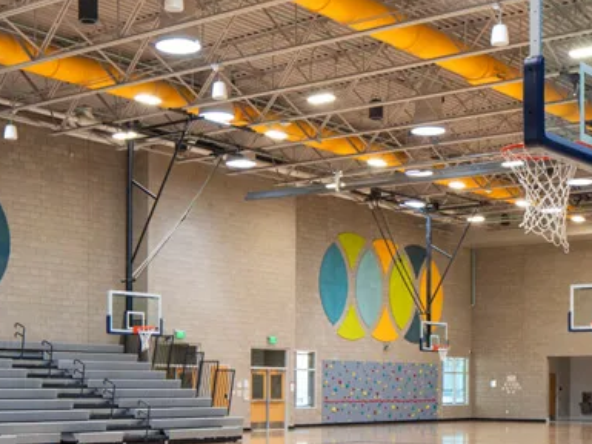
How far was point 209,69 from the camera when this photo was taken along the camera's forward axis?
20372mm

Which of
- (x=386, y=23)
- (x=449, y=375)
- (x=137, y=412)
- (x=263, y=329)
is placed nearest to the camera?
(x=386, y=23)

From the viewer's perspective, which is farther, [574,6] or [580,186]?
[580,186]

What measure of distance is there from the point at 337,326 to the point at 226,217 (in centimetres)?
575

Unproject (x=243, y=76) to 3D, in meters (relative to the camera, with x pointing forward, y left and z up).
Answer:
(22.01, 1.00, 2.77)

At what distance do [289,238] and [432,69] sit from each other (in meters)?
9.72

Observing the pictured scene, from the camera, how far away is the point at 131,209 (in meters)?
25.6

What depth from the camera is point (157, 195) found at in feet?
84.0

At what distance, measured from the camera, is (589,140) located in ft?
28.1

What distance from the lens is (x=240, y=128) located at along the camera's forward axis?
2399 centimetres

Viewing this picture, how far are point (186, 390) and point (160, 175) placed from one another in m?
5.20

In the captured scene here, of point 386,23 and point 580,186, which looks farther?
point 580,186

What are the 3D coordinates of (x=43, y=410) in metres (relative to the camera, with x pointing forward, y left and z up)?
(20.49, 4.63, -3.47)

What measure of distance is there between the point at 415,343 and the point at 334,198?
6104 millimetres

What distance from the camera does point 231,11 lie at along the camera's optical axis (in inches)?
635

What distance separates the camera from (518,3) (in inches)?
670

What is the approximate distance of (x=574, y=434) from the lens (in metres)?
28.4

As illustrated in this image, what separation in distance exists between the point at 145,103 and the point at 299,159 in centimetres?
631

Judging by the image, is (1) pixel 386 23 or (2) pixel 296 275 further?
(2) pixel 296 275

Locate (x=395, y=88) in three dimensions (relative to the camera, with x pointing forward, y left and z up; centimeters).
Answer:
(2283, -199, 264)

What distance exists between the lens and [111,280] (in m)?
25.4

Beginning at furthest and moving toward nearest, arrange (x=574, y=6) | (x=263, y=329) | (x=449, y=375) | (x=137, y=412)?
(x=449, y=375), (x=263, y=329), (x=137, y=412), (x=574, y=6)

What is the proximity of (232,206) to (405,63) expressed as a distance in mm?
9997
